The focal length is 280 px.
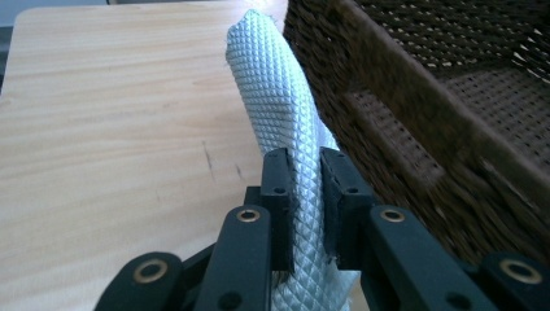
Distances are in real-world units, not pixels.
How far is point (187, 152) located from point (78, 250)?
9.9 cm

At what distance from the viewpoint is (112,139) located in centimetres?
23.0

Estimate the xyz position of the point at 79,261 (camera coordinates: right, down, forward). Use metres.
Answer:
(-0.119, 0.064, 0.170)

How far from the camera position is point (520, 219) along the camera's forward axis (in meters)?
0.107

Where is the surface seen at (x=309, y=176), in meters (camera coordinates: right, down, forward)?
(0.012, 0.007, 0.096)

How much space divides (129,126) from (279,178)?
0.665 ft

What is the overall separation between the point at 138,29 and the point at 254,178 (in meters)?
0.251

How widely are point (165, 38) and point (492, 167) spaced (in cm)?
34.1

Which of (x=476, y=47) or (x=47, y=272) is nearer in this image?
(x=47, y=272)

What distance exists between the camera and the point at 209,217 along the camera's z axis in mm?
200

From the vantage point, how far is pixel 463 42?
332 millimetres

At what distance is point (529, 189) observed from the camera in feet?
0.332

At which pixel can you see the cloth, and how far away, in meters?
(273, 83), 0.121 meters

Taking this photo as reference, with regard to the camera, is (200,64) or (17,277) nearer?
(17,277)

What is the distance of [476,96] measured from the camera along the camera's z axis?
0.329 m

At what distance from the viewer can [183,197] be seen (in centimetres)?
20.6

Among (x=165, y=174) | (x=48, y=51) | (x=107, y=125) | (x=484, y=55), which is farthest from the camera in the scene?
(x=484, y=55)

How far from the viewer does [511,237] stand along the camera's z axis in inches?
4.38
